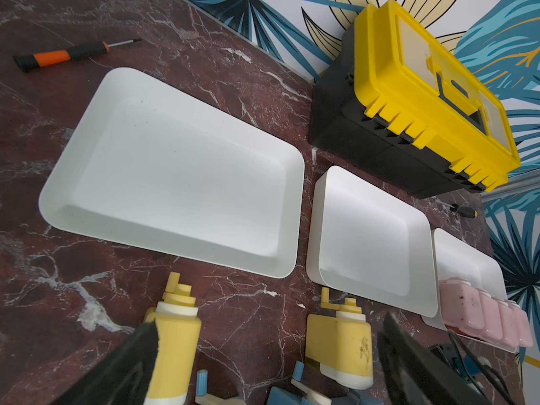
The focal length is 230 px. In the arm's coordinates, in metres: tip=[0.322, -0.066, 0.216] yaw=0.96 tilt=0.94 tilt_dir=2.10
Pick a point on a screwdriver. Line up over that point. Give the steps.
Screwdriver: pixel (28, 62)
Spot straight below the gripper: (196, 310)
Offset right in the image ≈ -0.191 m
Offset up in the image ≈ 0.234 m
Image right, in the arm's axes = (cos(yaw), sin(yaw)) = (cos(0.96), sin(0.96)) = (0.574, 0.819)
Image up, in the arm's axes = (-sin(yaw), cos(yaw)) = (-0.819, 0.574)
Move = offset right · image right + offset up · image up = -0.191 · (0.574, 0.819) + 0.234 · (-0.819, 0.574) = (-0.301, -0.022) m
Goal = tip + move = (0.322, -0.066) + (-0.301, -0.022) = (0.021, -0.088) m
Distance to move = √((-0.301)² + (-0.022)²) = 0.302 m
Already lined up (within 0.02 m)? 0.302 ≥ 0.02, so no
